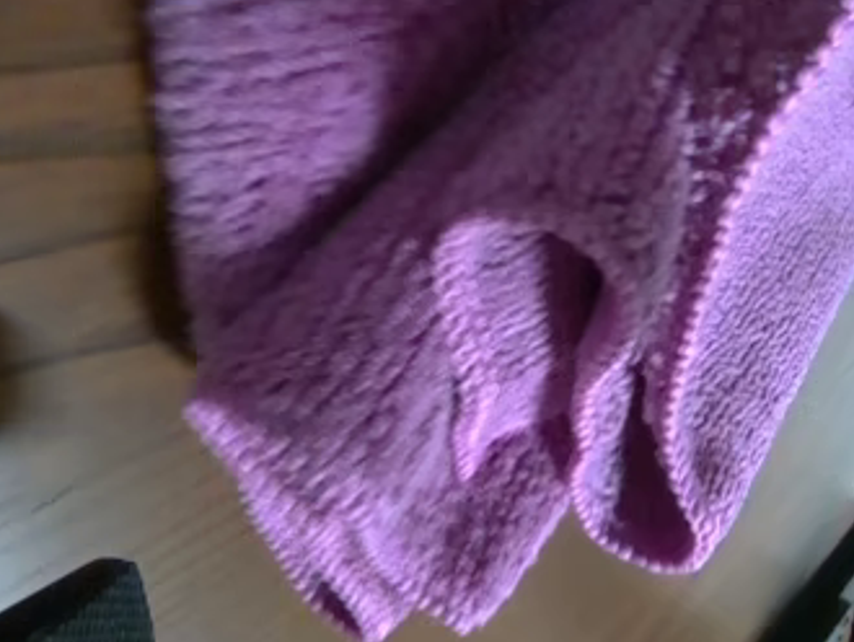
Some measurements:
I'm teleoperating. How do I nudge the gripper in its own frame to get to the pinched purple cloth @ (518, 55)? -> 0.4 cm right, 5.2 cm up, 5.2 cm forward.
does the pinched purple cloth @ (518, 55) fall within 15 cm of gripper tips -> Yes.
